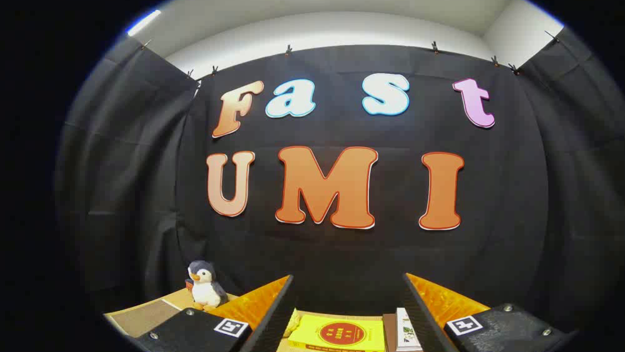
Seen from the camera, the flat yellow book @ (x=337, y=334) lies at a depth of 40.1 cm.
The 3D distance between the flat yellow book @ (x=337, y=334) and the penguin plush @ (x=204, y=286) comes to 46.5 cm.
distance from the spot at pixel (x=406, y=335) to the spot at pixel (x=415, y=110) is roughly 84.8 cm
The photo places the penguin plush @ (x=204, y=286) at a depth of 53.2 cm.
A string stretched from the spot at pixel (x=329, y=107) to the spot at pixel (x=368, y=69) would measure 28.2 cm.
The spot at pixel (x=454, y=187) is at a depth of 58.3 cm.
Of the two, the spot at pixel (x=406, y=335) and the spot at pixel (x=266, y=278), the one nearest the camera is the spot at pixel (x=406, y=335).
